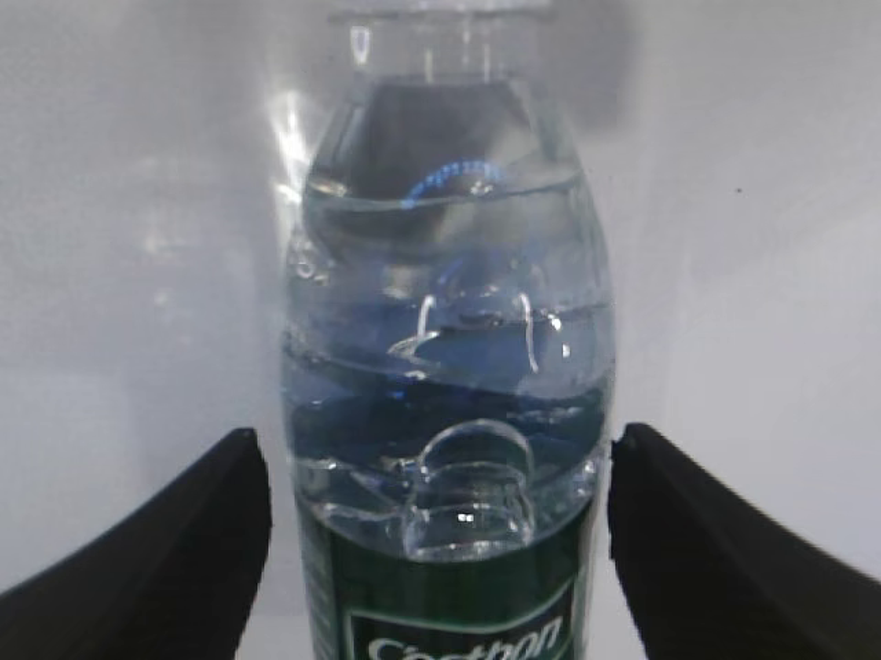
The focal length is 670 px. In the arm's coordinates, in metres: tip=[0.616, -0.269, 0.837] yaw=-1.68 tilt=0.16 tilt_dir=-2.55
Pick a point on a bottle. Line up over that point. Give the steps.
Bottle: at (465, 223)
Going straight down, the gripper lands at: (437, 445)
Error right in the picture ~ 0.011 m
Error up in the picture ~ 0.024 m
Picture right, in the arm's axes = (cos(yaw), sin(yaw)) = (cos(-1.68), sin(-1.68)) = (-0.109, -0.994)
Picture up, in the arm's axes = (-sin(yaw), cos(yaw)) = (0.994, -0.109)
Move = error right * picture right + error up * picture up = 0.011 * (-0.109, -0.994) + 0.024 * (0.994, -0.109) = (0.023, -0.014) m
New position = tip + move = (0.616, -0.269) + (0.023, -0.014) = (0.639, -0.283) m
Length of the move = sqrt(0.023**2 + (-0.014)**2) = 0.027 m
Lined up to begin with (within 0.02 m)? 0.027 >= 0.02, so no
